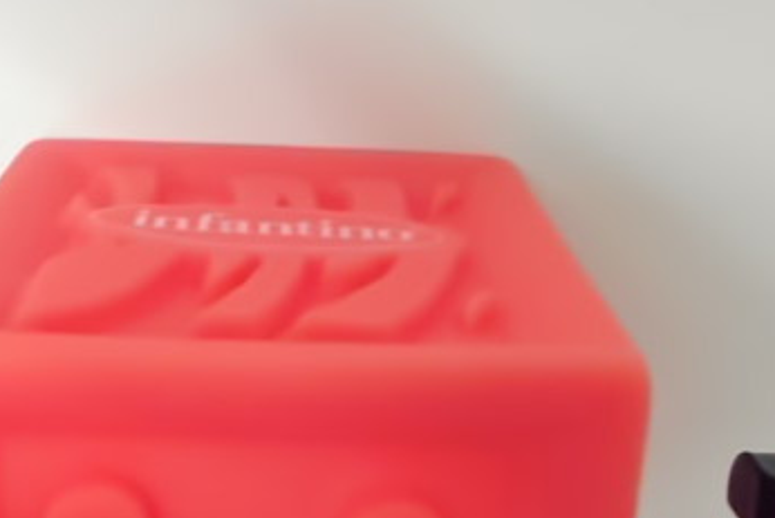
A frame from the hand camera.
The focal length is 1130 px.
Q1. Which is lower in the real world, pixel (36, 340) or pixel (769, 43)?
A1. Pixel (769, 43)

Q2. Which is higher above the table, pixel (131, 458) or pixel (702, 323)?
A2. Pixel (131, 458)

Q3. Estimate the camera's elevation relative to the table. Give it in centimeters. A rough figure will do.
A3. 12 cm

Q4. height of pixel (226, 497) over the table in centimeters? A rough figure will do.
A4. 5 cm

